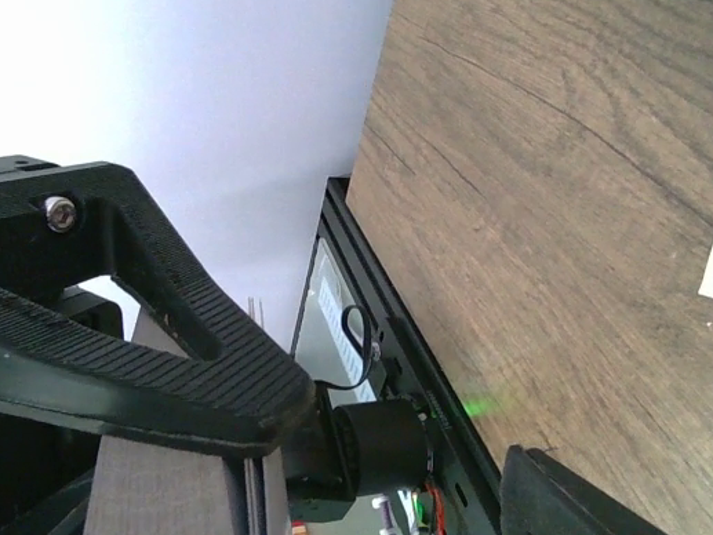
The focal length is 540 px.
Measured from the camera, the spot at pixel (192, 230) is 57.6 centimeters away.
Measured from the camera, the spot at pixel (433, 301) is 38.6 centimeters away.
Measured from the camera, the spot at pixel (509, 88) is 30.5 centimeters away.
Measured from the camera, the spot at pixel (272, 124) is 52.9 centimeters away.
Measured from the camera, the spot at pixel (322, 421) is 34.3 centimeters away.
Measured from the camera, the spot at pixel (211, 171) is 53.9 centimeters away.
